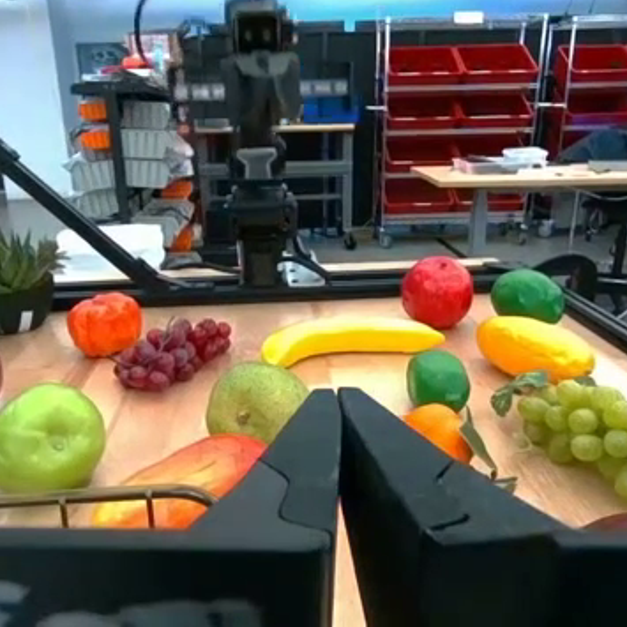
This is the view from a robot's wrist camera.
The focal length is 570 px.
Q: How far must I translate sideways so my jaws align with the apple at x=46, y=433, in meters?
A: Roughly 0.158 m to the left.
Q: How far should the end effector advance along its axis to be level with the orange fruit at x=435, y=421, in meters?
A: Roughly 0.236 m ahead of the tips.
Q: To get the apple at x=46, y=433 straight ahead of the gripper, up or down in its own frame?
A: Go down.
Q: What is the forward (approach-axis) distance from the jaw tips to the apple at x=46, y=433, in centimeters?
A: Around 21.5 cm forward.
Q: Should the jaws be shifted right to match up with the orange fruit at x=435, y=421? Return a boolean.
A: true
